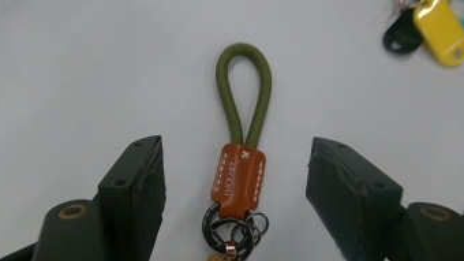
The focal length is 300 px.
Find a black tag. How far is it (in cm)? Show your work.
Location: (401, 37)
Endpoints: (393, 23), (418, 44)
Size in the image = √((418 − 393)² + (44 − 23)²) = 33 px
Actual size ≈ 2.0 cm
Distance from the camera = focal length × actual size ÷ size in the image = 300 × 2.0 ÷ 33 = 18.2 cm
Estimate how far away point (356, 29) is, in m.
0.190
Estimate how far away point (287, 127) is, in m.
0.175
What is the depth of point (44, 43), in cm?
17.6
